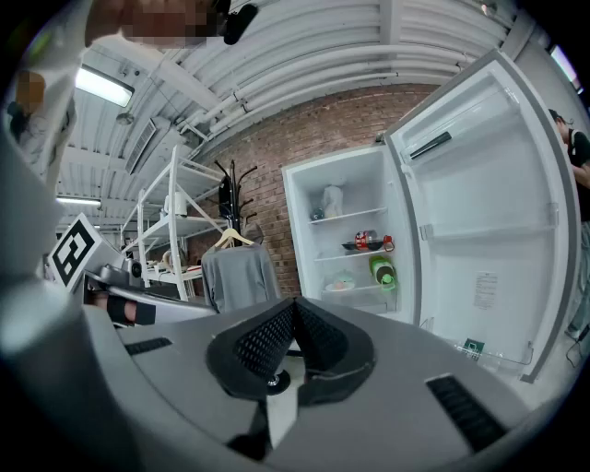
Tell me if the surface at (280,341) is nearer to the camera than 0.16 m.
yes

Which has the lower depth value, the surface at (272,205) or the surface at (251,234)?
the surface at (251,234)

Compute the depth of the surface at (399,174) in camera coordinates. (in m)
0.394 m

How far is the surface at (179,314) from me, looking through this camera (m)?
0.087 m

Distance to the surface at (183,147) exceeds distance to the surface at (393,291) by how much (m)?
0.836 m

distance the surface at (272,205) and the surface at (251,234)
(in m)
0.511 m

